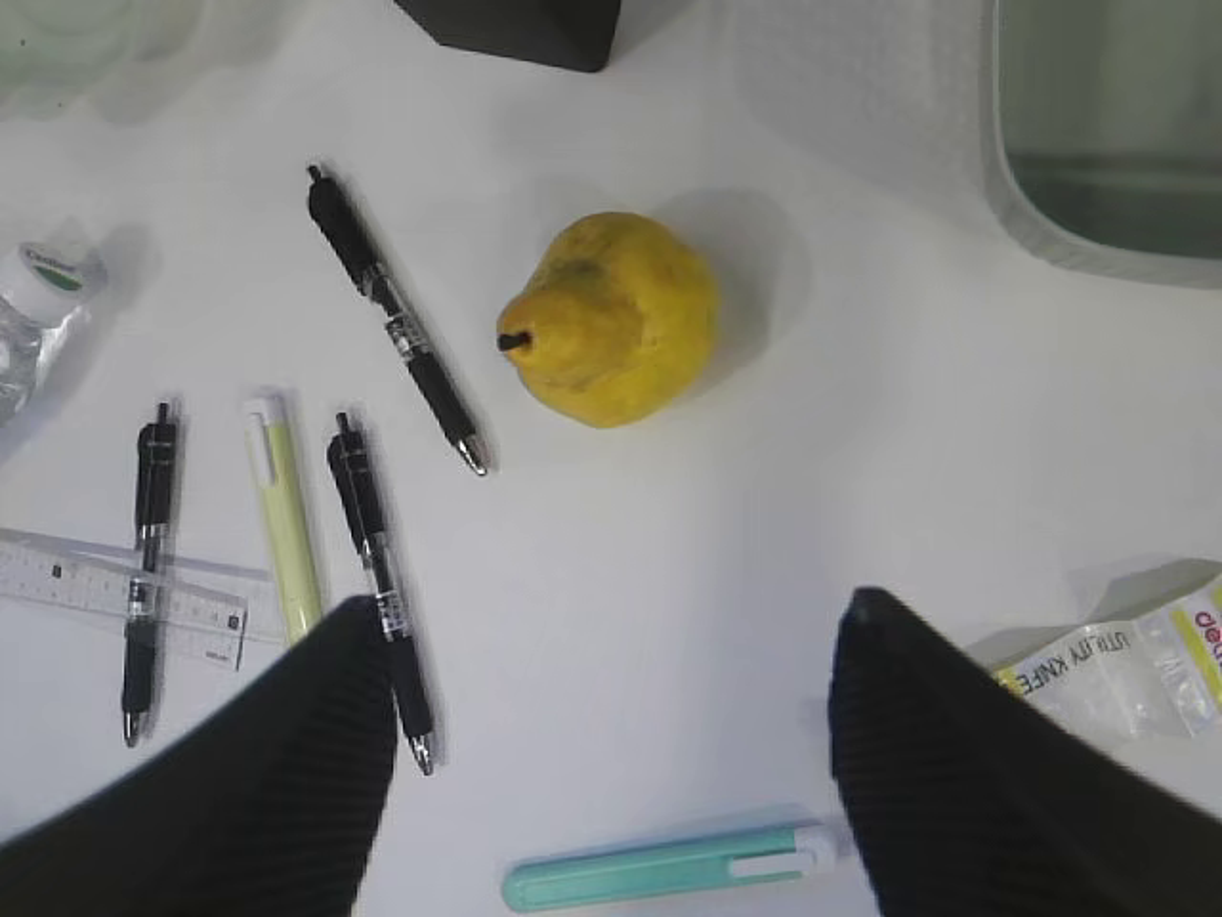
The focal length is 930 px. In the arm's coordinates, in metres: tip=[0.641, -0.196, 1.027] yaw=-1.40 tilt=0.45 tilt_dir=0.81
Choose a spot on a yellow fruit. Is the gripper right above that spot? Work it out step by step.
Yellow fruit: at (608, 333)
Spot straight below the gripper: (769, 449)
Error right in the picture ~ -0.043 m
Error up in the picture ~ 0.042 m
Picture right, in the arm's axes = (cos(yaw), sin(yaw)) = (cos(-1.40), sin(-1.40)) = (0.170, -0.985)
Picture up, in the arm's axes = (-sin(yaw), cos(yaw)) = (0.985, 0.170)
Move = error right * picture right + error up * picture up = -0.043 * (0.170, -0.985) + 0.042 * (0.985, 0.170) = (0.034, 0.049) m
Goal = tip + move = (0.641, -0.196) + (0.034, 0.049) = (0.675, -0.147) m
Distance to move = sqrt(0.034**2 + 0.049**2) = 0.060 m
Lined up (within 0.02 m)? 0.060 >= 0.02, so no
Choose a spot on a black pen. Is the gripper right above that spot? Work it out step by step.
Black pen: at (333, 211)
Spot straight below the gripper: (769, 449)
Error right in the picture ~ -0.178 m
Error up in the picture ~ 0.094 m
Picture right, in the arm's axes = (cos(yaw), sin(yaw)) = (cos(-1.40), sin(-1.40)) = (0.170, -0.985)
Picture up, in the arm's axes = (-sin(yaw), cos(yaw)) = (0.985, 0.170)
Move = error right * picture right + error up * picture up = -0.178 * (0.170, -0.985) + 0.094 * (0.985, 0.170) = (0.062, 0.191) m
Goal = tip + move = (0.641, -0.196) + (0.062, 0.191) = (0.703, -0.005) m
Distance to move = sqrt(0.062**2 + 0.191**2) = 0.201 m
Lined up (within 0.02 m)? 0.201 >= 0.02, so no
